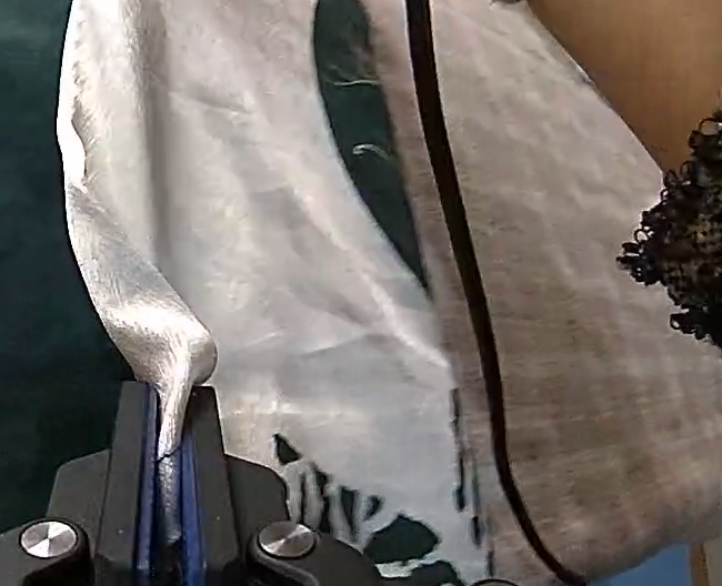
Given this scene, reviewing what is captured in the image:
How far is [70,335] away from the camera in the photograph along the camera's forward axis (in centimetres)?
13.9

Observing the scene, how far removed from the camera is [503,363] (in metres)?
0.248

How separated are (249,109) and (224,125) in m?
0.015

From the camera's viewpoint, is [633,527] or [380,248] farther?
[633,527]

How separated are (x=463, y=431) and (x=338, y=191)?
0.273 feet

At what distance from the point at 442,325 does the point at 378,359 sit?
46 millimetres

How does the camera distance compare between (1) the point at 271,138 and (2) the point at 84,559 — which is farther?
(1) the point at 271,138

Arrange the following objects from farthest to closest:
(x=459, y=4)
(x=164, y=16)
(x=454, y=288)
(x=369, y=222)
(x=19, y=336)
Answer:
1. (x=459, y=4)
2. (x=454, y=288)
3. (x=369, y=222)
4. (x=164, y=16)
5. (x=19, y=336)

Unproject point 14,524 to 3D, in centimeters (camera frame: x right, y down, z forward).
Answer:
(-6.4, 4.7, 11.6)

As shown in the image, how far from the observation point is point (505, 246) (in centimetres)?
28.2

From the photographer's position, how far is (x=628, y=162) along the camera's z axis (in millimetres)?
464

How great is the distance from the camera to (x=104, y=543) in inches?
2.98

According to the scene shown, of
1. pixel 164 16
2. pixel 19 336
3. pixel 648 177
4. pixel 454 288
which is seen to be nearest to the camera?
pixel 19 336

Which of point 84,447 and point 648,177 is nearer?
point 84,447

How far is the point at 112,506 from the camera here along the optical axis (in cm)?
8.3

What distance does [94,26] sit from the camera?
15.9cm

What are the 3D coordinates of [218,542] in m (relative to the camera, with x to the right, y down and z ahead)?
(-0.016, 0.032, 0.081)

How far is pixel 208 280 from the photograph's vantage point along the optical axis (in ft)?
0.542

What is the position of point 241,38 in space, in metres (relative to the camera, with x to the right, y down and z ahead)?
(-0.037, -0.085, 0.215)

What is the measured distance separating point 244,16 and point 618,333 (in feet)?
0.756

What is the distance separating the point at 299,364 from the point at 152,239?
0.048 metres

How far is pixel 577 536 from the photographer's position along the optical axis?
0.241 metres

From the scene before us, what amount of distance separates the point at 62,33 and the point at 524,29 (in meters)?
0.352
